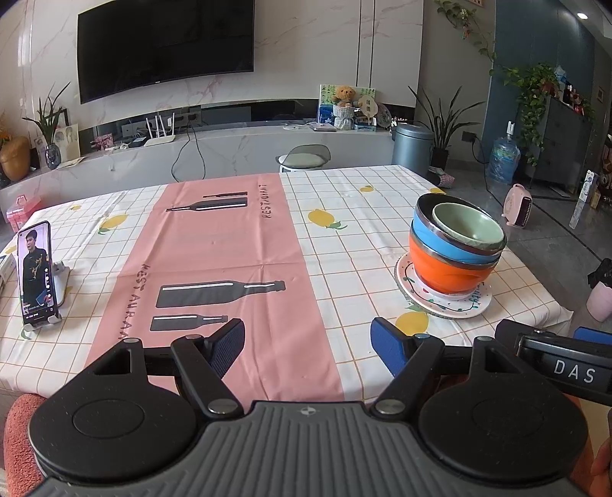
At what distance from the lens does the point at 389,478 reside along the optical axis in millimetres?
38

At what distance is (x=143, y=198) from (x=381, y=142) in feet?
4.865

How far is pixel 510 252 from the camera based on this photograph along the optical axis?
0.459m

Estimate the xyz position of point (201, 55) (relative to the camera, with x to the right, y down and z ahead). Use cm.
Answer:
(-62.2, -118.3, 129.9)

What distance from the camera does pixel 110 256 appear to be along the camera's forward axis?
415 millimetres

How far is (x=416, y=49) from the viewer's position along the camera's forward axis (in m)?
1.523

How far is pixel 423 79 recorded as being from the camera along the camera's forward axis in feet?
5.476

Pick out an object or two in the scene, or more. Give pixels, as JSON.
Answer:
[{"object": "phone", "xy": [35, 273]}]

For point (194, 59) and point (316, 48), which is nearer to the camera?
point (194, 59)

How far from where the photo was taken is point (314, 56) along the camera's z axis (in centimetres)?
149.9

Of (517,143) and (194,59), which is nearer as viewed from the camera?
(194,59)

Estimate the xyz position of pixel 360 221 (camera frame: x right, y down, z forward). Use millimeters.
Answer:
(100, -63, 523)

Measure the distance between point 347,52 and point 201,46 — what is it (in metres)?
0.922

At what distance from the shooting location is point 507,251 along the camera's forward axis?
460 millimetres

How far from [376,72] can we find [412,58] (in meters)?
0.310

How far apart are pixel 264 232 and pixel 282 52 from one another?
5.140 ft

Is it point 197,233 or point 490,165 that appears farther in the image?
point 490,165

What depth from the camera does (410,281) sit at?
0.365 meters
